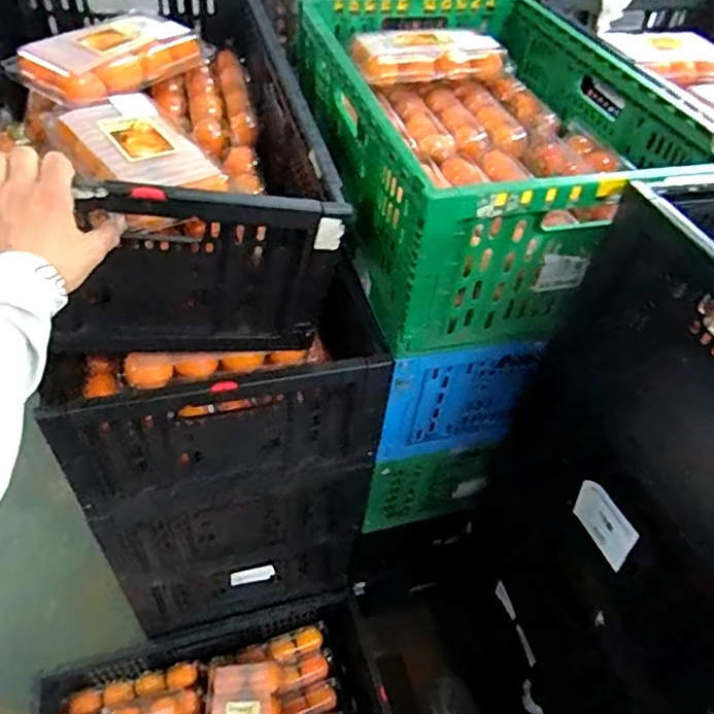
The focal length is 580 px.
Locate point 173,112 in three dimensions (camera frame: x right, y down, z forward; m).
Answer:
(-0.250, -0.333, 0.790)

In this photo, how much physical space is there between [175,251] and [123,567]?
488mm

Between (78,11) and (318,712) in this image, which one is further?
(318,712)

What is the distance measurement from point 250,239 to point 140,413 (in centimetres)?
21.5

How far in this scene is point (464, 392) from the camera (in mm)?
757

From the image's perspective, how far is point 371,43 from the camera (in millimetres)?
876

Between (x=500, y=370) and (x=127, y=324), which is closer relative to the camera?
(x=127, y=324)

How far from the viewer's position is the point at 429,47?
0.861 meters

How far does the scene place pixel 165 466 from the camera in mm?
698

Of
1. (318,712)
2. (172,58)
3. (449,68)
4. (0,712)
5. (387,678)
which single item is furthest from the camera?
(0,712)

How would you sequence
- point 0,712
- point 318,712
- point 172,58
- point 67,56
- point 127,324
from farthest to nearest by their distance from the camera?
point 0,712 > point 318,712 > point 172,58 > point 67,56 > point 127,324

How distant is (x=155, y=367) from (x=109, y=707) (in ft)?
2.235

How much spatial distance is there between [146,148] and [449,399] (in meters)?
0.463

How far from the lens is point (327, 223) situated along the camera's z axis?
22.37 inches

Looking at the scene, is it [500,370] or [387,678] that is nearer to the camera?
[500,370]

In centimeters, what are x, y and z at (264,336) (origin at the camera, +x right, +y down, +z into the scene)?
(-10.9, -2.4, 68.0)

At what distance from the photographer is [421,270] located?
581mm

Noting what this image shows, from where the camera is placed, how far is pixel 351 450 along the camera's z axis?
768 mm

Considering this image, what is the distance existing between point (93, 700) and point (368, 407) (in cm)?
75.2

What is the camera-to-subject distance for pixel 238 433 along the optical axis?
697mm

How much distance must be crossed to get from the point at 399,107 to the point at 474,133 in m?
0.131

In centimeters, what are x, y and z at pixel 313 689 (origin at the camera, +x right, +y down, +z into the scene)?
(-7.6, 58.3, 100.9)

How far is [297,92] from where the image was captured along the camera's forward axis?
0.672m
